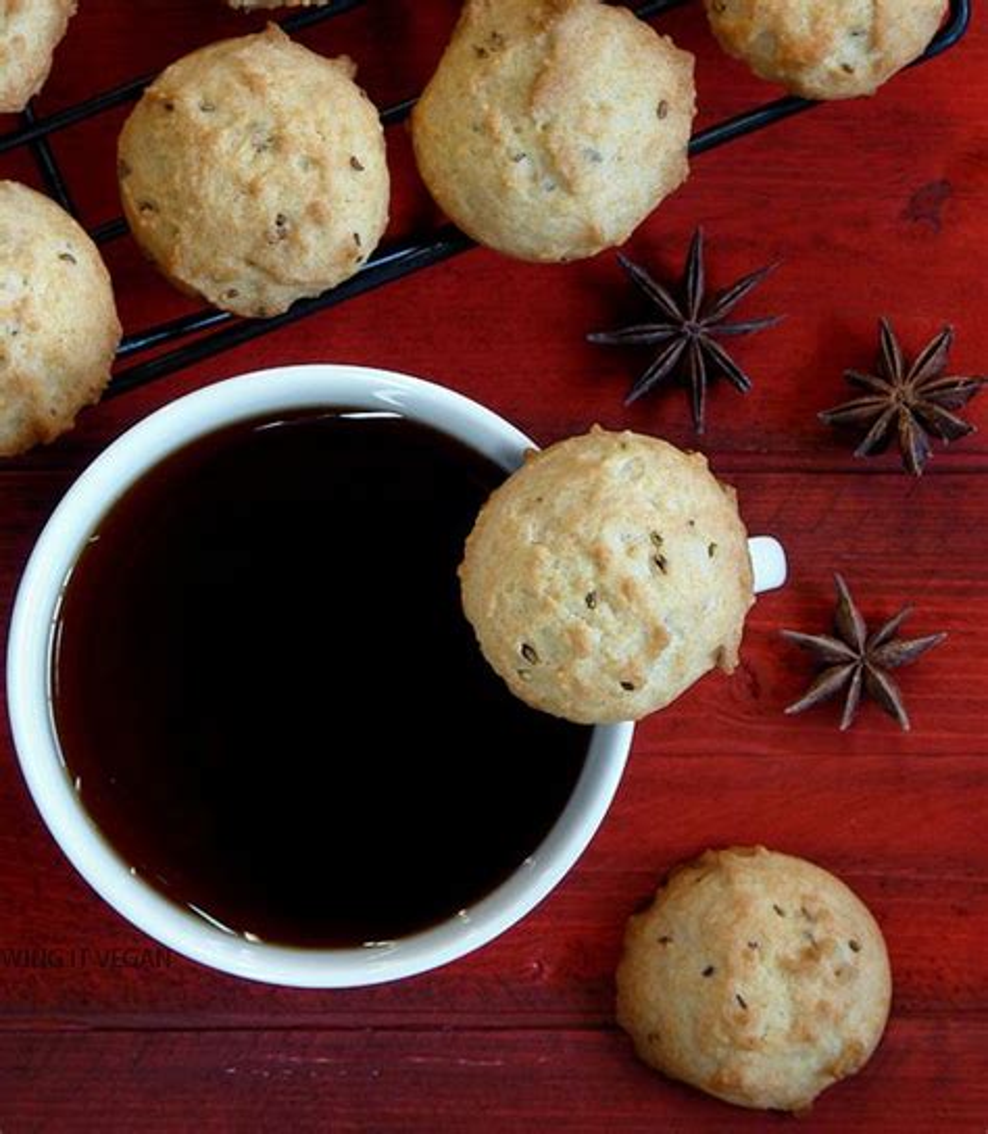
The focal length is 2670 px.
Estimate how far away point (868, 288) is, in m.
0.424
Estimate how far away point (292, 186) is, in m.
0.378
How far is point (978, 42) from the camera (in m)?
0.420
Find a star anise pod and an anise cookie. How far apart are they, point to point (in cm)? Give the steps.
Star anise pod: pixel (688, 330), depth: about 41.3 cm
Anise cookie: pixel (607, 576), depth: about 37.1 cm
Gap in the image plane: about 4.1 cm
Depth gap = 41.3 - 37.1 = 4.2 cm
Distance = sqrt(gap in the image plane^2 + depth gap^2) = sqrt(4.1^2 + 4.2^2) = 5.9 cm
